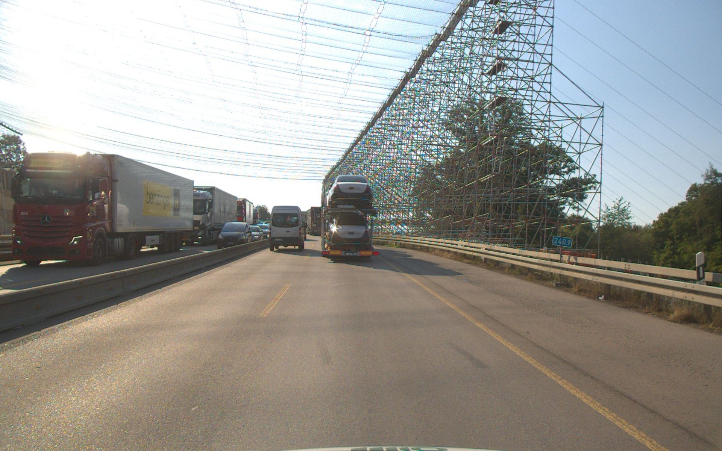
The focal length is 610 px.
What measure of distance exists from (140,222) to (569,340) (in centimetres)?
2175

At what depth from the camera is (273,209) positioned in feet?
117

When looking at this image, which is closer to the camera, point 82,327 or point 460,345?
point 460,345

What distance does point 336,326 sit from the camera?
31.4 ft

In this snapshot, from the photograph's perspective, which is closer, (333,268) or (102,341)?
(102,341)

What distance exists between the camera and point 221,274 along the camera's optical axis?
1944 cm

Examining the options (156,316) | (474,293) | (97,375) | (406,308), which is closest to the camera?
(97,375)

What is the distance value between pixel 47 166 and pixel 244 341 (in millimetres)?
15845

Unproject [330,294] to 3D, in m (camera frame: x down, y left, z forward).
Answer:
(1.64, 0.87, 14.46)

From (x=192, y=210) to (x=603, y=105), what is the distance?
2412 centimetres

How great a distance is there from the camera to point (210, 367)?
6691mm

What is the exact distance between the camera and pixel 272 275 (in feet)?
62.6

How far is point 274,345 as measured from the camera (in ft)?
26.1

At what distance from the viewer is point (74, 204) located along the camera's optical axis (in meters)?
20.6

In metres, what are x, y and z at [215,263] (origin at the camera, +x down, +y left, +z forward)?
(1.53, 5.84, 23.42)

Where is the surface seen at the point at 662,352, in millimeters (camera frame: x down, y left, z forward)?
(1635, -3883, 7969)

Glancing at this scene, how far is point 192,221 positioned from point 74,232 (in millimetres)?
15908

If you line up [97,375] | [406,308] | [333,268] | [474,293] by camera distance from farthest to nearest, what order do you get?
[333,268]
[474,293]
[406,308]
[97,375]

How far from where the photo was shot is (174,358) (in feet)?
23.2

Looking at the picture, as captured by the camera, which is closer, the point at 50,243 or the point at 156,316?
the point at 156,316

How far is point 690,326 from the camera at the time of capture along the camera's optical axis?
33.9ft

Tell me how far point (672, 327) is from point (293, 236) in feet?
88.6

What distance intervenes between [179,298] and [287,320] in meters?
3.74
